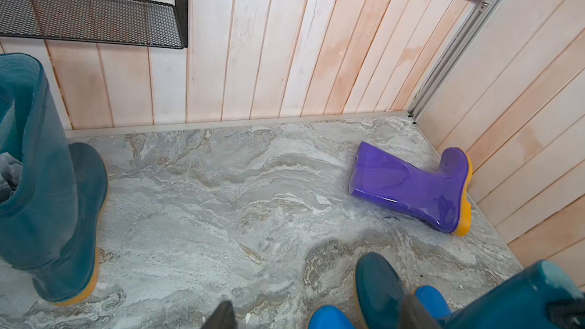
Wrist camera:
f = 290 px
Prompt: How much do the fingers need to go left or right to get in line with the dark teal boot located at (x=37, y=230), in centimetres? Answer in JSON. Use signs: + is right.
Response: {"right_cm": -23.5}

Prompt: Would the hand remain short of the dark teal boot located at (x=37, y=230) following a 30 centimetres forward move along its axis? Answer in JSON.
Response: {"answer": false}

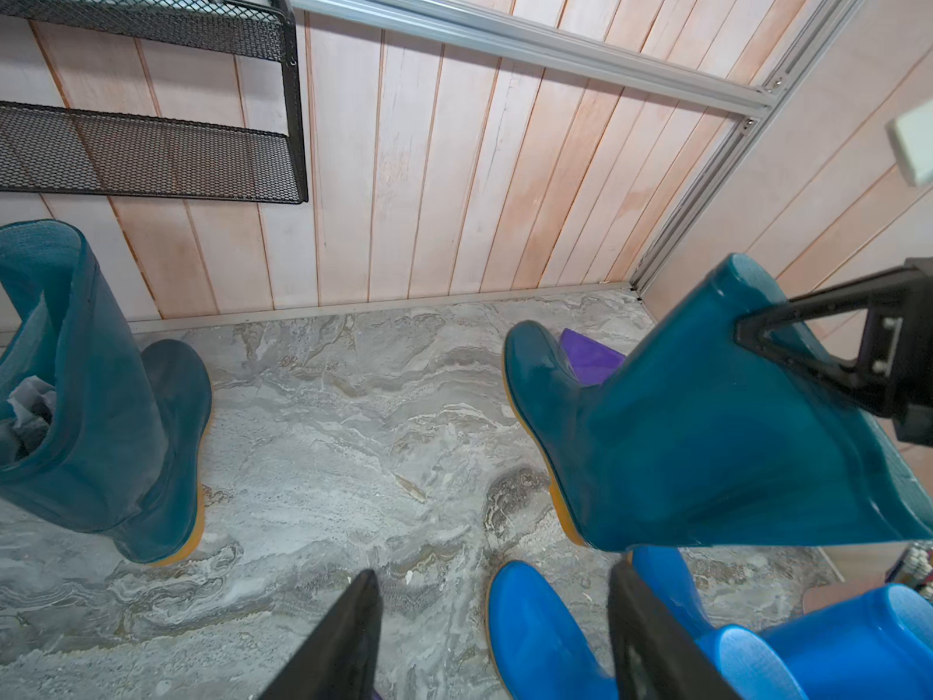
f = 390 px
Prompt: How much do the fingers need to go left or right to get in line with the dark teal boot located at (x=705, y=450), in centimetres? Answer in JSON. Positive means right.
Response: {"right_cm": 14.7}

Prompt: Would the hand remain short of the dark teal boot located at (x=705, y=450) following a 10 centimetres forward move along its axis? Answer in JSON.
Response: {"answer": true}

